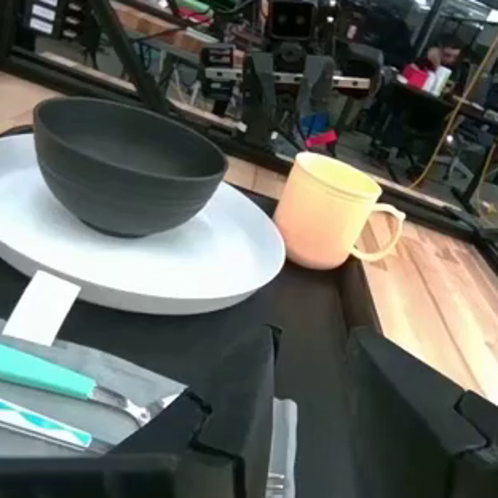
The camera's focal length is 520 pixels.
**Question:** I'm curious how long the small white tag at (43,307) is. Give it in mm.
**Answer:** Probably 39 millimetres.

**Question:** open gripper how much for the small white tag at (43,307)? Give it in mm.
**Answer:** It measures about 26 millimetres.

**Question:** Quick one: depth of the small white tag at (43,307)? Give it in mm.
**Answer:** Roughly 287 millimetres.

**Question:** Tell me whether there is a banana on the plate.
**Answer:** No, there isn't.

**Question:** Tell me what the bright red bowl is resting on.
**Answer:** The bowl is black rather than red, and it is resting on a white plate.

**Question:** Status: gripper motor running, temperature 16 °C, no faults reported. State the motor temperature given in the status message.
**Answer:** 16 °C

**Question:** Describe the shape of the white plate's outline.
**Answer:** Round

